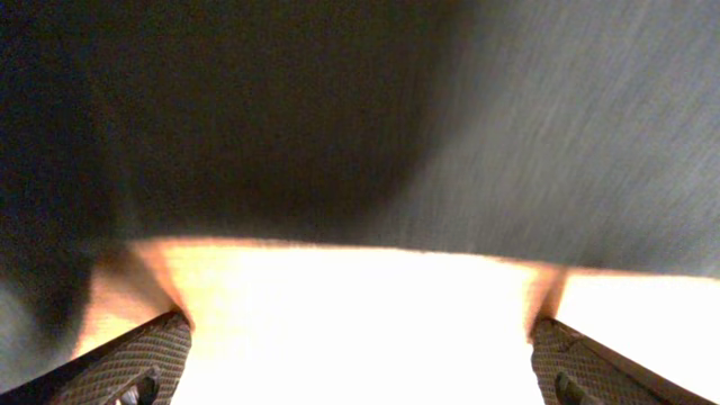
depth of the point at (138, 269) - 85 millimeters
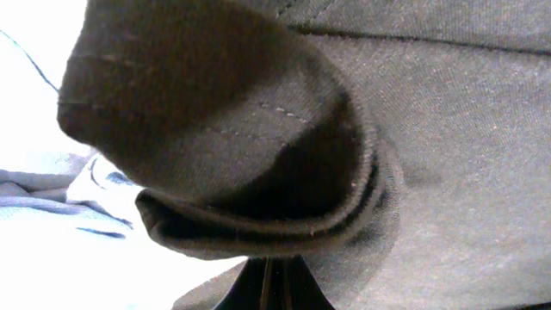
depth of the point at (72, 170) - 90 millimeters
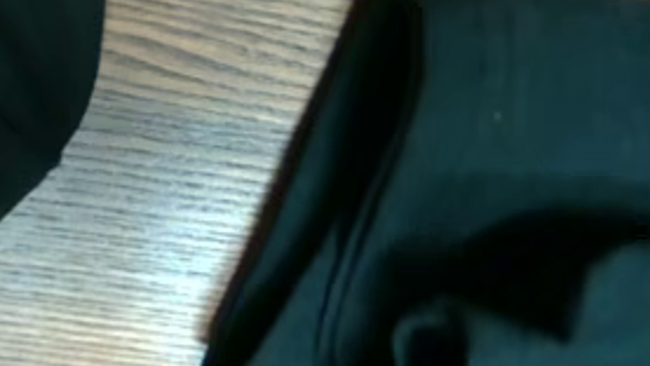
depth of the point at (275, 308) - 200 millimeters
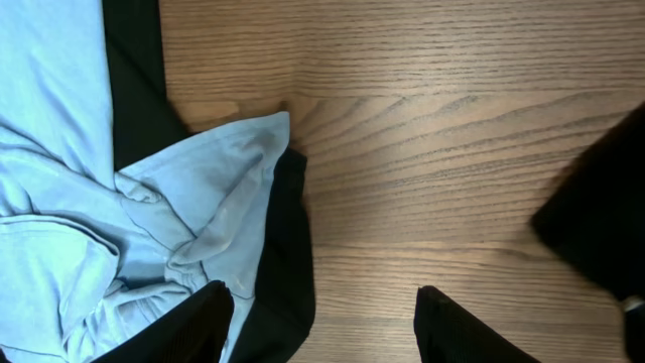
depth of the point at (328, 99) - 258 millimeters
